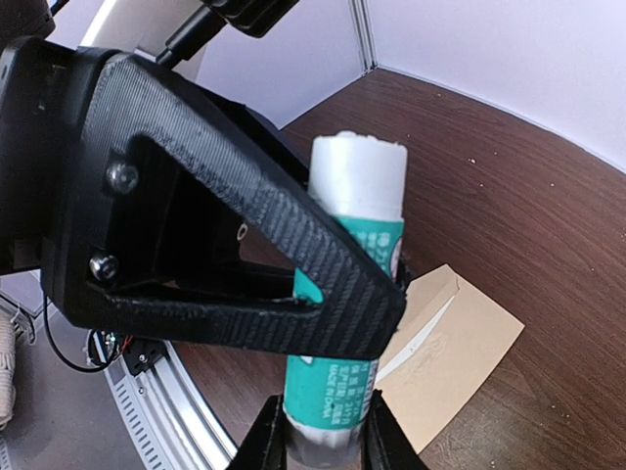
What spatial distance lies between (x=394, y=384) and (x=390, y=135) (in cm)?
42.1

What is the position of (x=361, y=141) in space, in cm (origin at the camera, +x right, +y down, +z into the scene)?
(0.9, -1.8, 6.4)

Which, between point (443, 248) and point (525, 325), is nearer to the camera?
point (525, 325)

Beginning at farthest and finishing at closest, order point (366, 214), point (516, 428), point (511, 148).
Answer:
1. point (511, 148)
2. point (516, 428)
3. point (366, 214)

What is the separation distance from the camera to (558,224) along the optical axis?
0.387 m

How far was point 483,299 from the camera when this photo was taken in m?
0.358

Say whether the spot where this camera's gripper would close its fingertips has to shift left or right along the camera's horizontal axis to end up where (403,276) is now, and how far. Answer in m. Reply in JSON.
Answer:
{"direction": "right", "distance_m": 0.022}

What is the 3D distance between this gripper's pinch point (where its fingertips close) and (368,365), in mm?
35

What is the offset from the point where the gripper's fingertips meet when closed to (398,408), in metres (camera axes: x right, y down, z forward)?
(0.084, 0.131, 0.218)

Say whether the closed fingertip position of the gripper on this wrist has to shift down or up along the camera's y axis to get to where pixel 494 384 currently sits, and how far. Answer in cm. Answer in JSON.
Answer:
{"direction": "down", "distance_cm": 10.9}

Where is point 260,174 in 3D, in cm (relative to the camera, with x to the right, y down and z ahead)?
(-1.0, -1.0, 5.7)

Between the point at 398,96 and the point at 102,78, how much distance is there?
2.245 feet

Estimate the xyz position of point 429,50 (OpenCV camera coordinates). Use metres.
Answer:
(0.246, -0.399, 0.625)

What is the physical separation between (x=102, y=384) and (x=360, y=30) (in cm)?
90.3

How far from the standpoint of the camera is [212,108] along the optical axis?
6.2cm

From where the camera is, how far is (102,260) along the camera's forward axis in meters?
0.062

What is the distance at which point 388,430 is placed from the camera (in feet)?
0.226

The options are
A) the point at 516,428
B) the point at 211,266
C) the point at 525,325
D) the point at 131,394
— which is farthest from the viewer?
the point at 131,394

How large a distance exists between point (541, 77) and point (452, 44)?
0.198 m

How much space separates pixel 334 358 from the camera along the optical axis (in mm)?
61

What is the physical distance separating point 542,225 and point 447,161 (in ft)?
0.613

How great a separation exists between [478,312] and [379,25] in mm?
675

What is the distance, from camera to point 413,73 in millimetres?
699

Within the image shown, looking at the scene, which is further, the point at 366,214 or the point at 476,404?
the point at 476,404

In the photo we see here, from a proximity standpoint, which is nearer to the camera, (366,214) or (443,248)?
(366,214)

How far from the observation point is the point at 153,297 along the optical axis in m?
0.064

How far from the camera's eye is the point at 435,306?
0.369 meters
